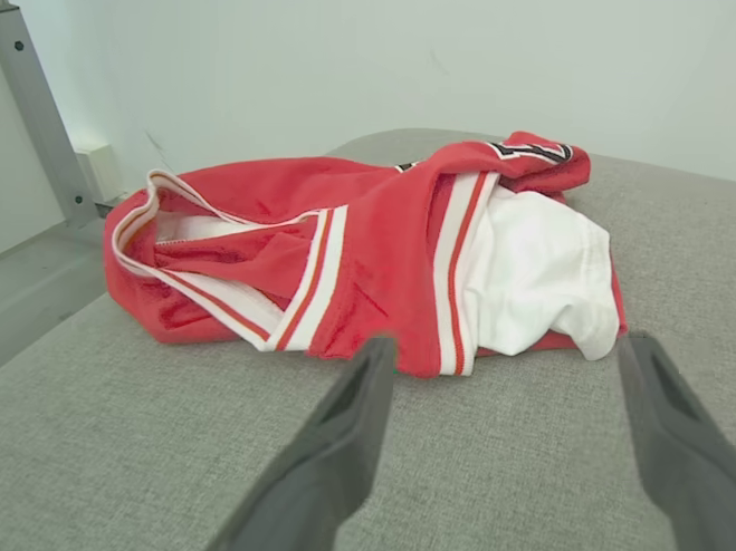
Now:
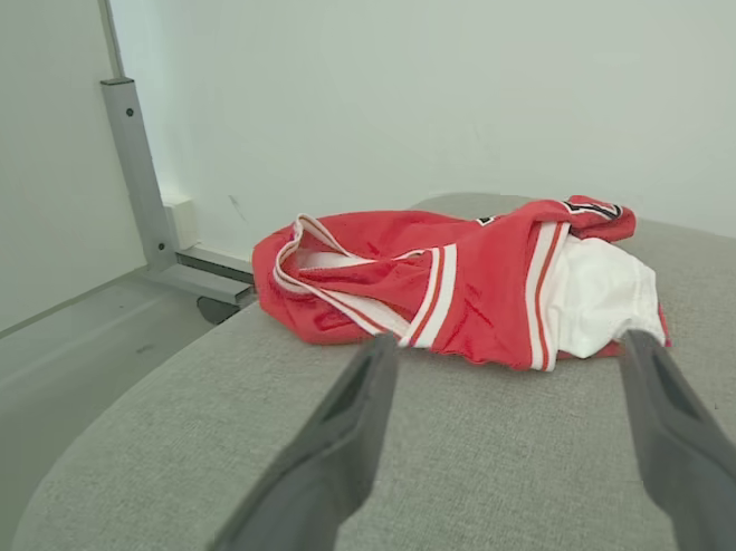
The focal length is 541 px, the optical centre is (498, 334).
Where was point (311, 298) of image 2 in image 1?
[159, 283]
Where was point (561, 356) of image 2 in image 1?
[481, 354]
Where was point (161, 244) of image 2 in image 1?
[78, 197]
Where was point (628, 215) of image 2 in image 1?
[580, 157]
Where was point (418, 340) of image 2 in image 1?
[290, 341]
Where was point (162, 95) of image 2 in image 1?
[60, 24]
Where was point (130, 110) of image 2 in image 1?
[19, 44]
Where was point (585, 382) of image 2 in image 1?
[514, 387]
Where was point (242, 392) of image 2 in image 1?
[71, 414]
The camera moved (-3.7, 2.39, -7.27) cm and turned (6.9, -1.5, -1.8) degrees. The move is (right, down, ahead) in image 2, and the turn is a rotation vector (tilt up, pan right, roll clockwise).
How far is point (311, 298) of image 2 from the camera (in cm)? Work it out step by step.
Same point in image 1: (159, 283)
Lens distortion: small
Corrected for the turn = (159, 283) rotated by (-6.9, 1.5, 1.8) degrees = (181, 338)
Disparity in x = 181 − 311 = -130 px
Pixels from centre = 181 − 498 = -317 px
Depth = (focal length × move right − pixels from centre × move ahead) / disparity = (541 × (-3.7) − (-317) × (-7.27)) / (-130) = (-2001.7 − 2304.59) / (-130) = -4306.29 / (-130) = 33.1 cm
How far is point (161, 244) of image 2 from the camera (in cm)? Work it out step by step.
Same point in image 1: (78, 197)
Lens distortion: too large to triangulate
Depth ≈ 91.5 cm
